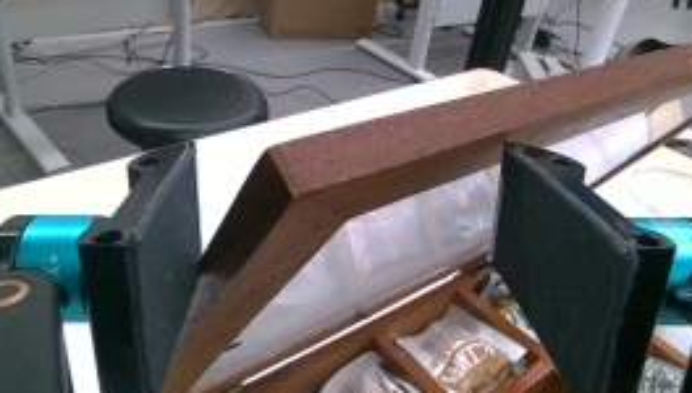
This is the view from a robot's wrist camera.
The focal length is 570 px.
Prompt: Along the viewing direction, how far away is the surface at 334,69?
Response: around 2.405 m

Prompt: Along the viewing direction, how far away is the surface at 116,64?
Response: around 2.208 m

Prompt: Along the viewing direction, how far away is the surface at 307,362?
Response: around 0.263 m

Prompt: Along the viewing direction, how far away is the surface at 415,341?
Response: around 0.297 m

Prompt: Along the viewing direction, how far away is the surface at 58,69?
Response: around 2.108 m

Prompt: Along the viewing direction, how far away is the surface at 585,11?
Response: around 3.269 m

